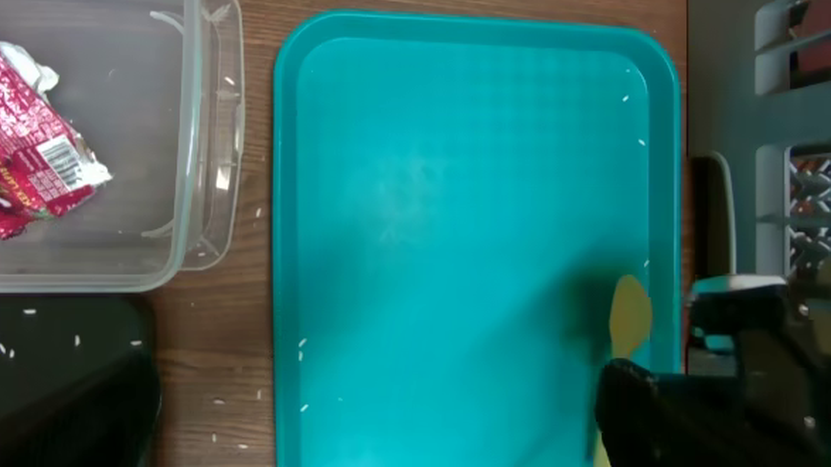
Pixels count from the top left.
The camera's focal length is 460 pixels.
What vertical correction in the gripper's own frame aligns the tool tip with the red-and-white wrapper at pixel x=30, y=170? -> down 2 cm
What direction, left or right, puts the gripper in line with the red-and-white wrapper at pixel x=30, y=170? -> left
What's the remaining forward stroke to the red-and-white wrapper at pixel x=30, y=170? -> approximately 18 cm
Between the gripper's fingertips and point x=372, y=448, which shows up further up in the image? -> the gripper's fingertips
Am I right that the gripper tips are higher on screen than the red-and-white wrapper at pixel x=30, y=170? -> no
